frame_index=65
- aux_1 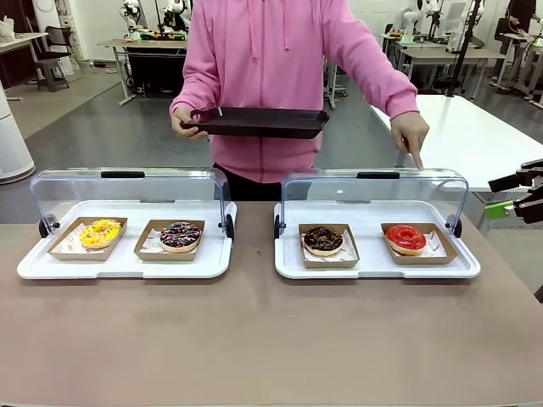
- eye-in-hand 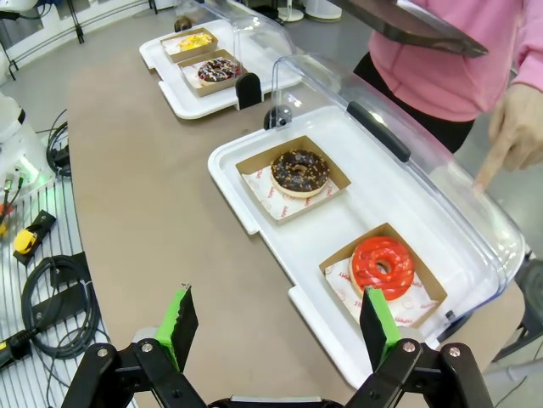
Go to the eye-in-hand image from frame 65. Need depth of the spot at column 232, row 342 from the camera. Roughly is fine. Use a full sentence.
The camera is separated from the spot at column 232, row 342 by 38 cm.

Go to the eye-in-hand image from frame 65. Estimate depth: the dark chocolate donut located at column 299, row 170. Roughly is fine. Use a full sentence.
In camera coordinates, the dark chocolate donut located at column 299, row 170 has a depth of 50 cm.

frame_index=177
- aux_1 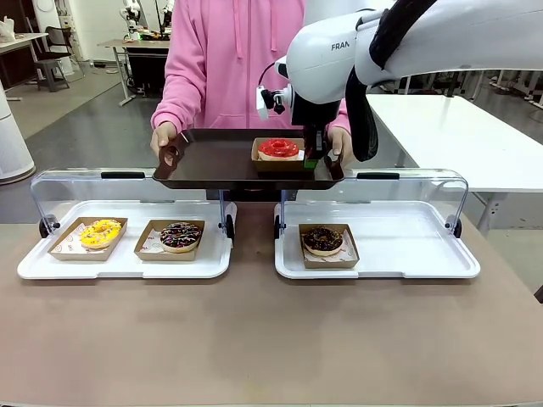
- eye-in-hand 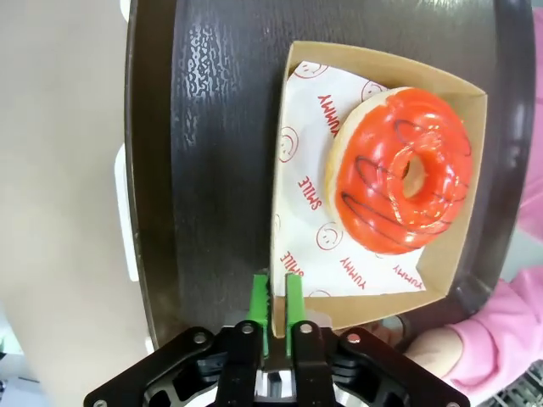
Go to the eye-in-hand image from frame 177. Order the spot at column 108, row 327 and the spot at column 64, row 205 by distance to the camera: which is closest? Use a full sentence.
Of the spot at column 64, row 205 and the spot at column 108, row 327, the one nearer the lens is the spot at column 64, row 205.

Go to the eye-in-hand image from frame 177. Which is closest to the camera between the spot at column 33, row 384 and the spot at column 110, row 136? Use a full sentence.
Looking at the spot at column 33, row 384 and the spot at column 110, row 136, the camera sits closer to the spot at column 110, row 136.

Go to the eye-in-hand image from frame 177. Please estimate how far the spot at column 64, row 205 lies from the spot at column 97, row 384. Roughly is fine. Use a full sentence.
The distance of the spot at column 64, row 205 from the spot at column 97, row 384 is about 33 cm.

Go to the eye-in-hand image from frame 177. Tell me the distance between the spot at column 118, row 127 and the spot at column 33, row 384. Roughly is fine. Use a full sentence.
The spot at column 118, row 127 and the spot at column 33, row 384 are 52 cm apart.

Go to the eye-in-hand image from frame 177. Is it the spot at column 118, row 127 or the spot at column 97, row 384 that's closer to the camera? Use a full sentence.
Depth-wise, of the spot at column 118, row 127 and the spot at column 97, row 384, the nearer is the spot at column 118, row 127.

